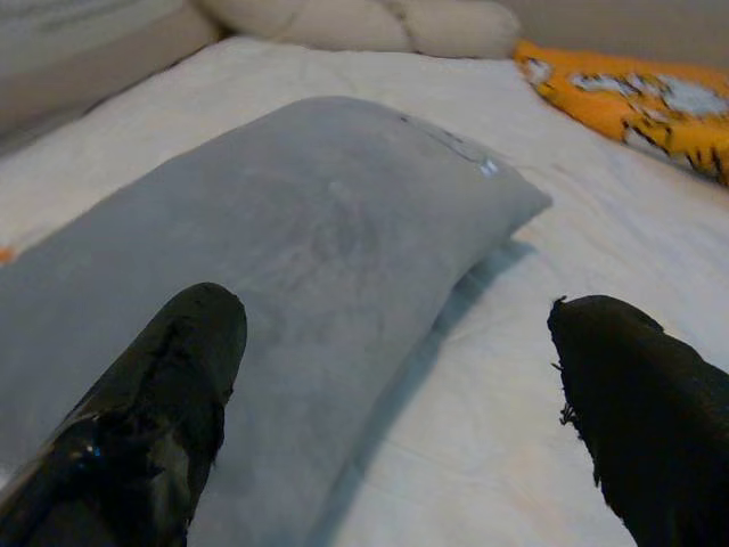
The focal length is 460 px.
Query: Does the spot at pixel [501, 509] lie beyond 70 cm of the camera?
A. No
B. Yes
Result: A
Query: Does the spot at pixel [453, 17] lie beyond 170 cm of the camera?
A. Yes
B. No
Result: B
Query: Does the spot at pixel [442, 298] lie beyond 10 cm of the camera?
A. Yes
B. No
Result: A
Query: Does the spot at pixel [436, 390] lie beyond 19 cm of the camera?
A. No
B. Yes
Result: B
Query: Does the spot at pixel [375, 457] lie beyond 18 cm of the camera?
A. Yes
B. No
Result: A
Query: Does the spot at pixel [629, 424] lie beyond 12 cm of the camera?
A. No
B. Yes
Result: A
